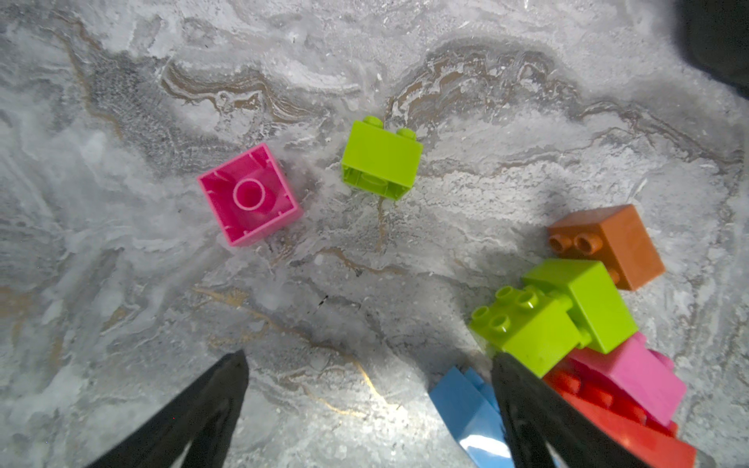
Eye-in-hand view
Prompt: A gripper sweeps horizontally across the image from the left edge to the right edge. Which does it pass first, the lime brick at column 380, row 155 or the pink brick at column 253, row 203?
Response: the pink brick

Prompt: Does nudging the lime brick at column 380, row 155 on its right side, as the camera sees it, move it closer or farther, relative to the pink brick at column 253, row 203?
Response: closer

